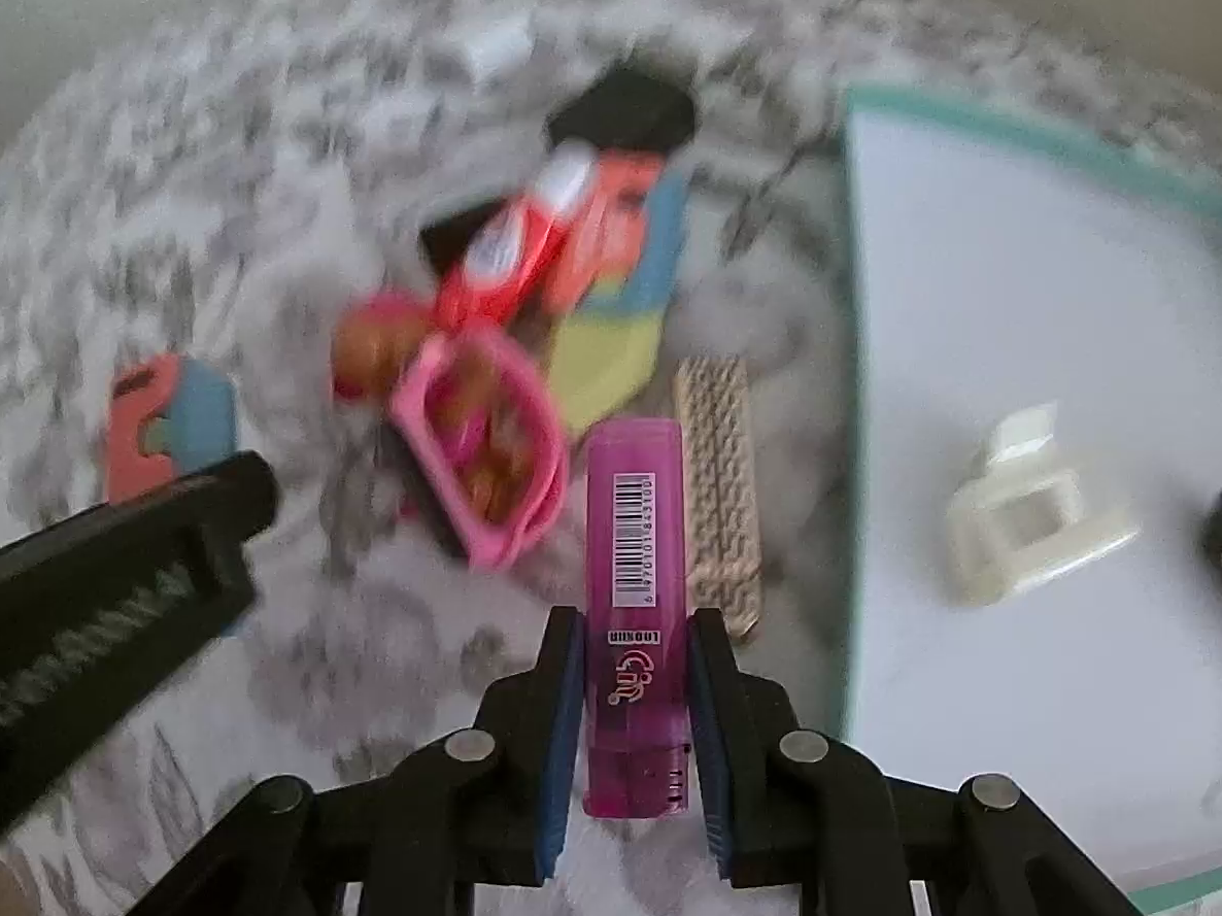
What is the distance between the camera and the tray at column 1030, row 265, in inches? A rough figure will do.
About 8in
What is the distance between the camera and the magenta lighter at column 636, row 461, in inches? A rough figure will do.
About 5in
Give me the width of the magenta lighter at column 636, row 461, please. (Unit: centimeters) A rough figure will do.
About 2cm
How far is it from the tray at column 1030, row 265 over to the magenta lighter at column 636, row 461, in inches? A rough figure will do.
About 8in
